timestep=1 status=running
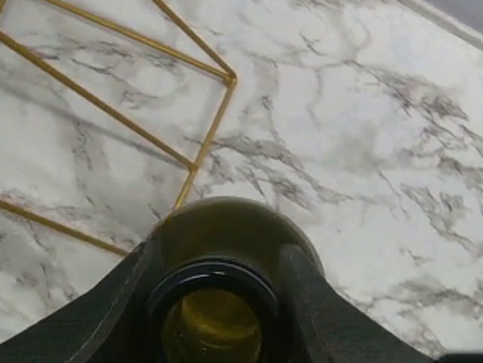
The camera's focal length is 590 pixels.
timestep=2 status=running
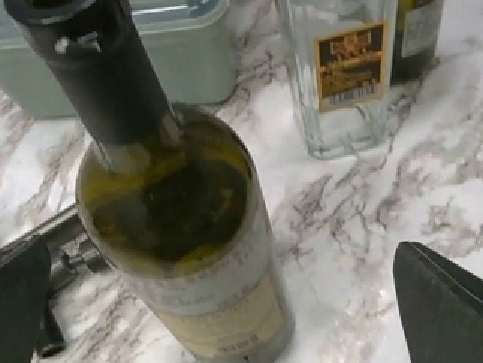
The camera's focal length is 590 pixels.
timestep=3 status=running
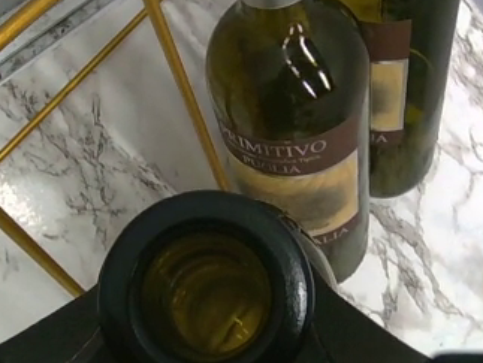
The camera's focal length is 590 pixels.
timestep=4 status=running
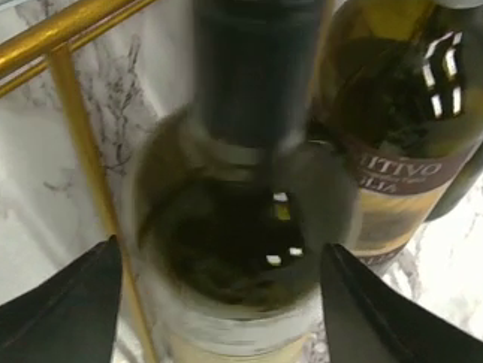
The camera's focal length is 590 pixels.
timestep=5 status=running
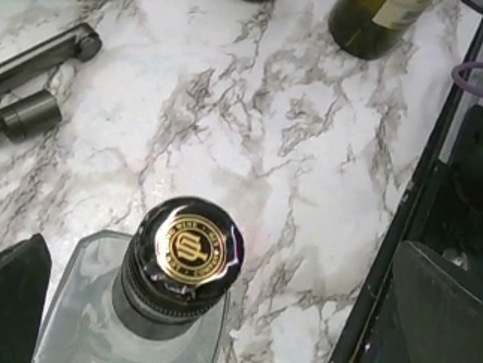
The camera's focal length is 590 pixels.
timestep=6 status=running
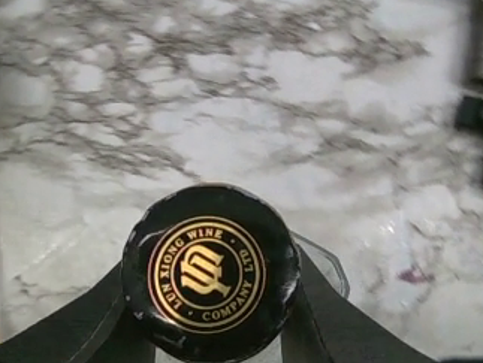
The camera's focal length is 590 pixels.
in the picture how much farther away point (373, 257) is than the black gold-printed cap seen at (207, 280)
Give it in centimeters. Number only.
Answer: 30.8
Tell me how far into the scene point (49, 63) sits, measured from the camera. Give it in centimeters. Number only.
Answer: 41.9
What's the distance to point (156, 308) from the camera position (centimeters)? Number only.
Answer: 10.8
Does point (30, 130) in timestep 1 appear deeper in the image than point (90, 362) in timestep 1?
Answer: yes
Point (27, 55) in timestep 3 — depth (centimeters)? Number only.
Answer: 38.1
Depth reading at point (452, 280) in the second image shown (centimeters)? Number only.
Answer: 11.4
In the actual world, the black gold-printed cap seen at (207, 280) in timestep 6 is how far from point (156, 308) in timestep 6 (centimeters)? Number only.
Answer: 1.1
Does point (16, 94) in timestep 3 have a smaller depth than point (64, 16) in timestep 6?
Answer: yes
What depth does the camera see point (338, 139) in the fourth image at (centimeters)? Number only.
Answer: 22.5
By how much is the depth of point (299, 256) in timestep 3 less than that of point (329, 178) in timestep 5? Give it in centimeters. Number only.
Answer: 41.9
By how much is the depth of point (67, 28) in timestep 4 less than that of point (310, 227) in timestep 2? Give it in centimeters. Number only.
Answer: 31.9
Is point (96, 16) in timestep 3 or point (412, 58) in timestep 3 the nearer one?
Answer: point (412, 58) in timestep 3
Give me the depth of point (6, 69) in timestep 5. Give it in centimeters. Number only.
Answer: 43.9
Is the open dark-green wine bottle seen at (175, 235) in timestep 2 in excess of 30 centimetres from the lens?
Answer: no
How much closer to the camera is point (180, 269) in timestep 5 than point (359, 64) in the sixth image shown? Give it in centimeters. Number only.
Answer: 29.7
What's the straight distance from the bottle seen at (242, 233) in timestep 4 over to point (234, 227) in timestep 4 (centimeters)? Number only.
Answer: 0.3
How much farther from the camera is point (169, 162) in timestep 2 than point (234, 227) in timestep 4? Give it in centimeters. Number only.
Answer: 4.4
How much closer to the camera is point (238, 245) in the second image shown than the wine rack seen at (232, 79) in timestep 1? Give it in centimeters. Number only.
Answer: 28.1
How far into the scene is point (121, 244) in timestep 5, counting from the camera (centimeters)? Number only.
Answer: 23.0
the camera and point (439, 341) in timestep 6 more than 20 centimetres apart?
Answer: yes
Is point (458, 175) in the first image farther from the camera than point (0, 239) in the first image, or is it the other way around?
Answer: point (458, 175) in the first image
